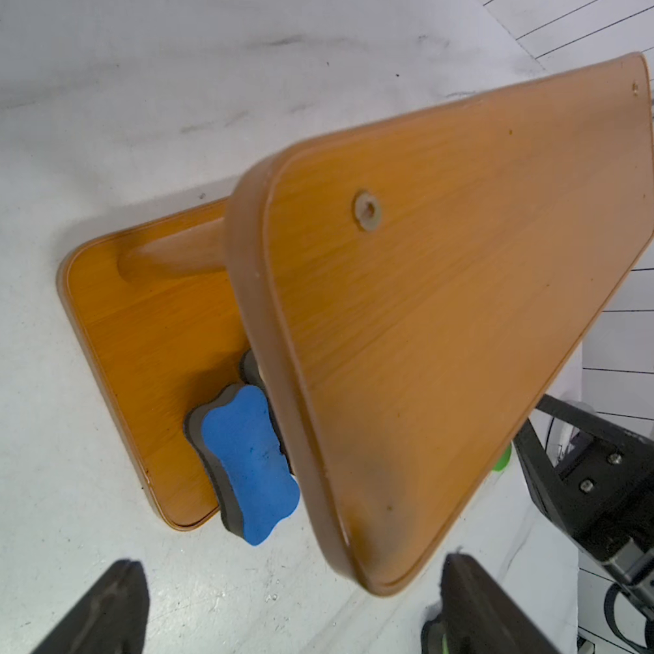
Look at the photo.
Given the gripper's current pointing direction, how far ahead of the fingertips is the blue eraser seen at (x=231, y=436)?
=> 99 mm
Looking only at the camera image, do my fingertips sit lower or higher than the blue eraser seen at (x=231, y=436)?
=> lower
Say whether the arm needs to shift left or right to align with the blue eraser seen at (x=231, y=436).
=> left
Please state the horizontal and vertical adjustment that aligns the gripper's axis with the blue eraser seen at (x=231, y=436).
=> 23 mm left, 48 mm down
